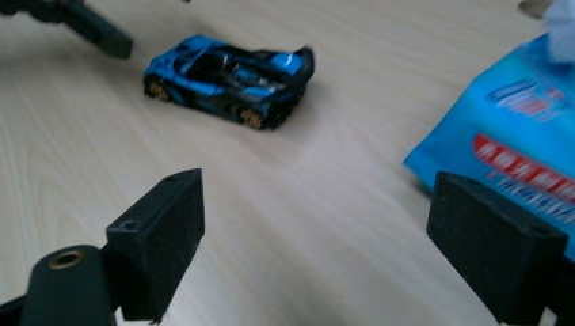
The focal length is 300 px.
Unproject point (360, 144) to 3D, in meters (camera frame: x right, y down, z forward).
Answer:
(0.051, -0.013, 0.205)

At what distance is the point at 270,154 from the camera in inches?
8.08

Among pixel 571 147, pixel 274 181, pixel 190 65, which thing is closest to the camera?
pixel 571 147

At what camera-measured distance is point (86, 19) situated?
183 mm

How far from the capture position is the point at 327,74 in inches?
10.02

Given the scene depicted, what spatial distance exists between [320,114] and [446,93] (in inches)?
3.97

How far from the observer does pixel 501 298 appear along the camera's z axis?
0.067 m

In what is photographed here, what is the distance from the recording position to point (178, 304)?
0.487 feet

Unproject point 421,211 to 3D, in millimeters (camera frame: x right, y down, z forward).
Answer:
(78, 28, 170)

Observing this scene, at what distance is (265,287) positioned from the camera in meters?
0.151

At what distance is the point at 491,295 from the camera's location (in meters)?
0.070

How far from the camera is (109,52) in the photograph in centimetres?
19.7

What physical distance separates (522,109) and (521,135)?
15 mm

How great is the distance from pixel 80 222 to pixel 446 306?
0.212 metres

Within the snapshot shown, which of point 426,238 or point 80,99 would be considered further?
point 80,99

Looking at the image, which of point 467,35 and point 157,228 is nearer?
point 157,228

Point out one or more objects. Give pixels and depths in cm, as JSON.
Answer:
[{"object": "car", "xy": [231, 72], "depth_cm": 22.1}, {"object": "pack", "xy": [505, 146], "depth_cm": 13.2}]

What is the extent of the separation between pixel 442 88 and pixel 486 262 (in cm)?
19.6
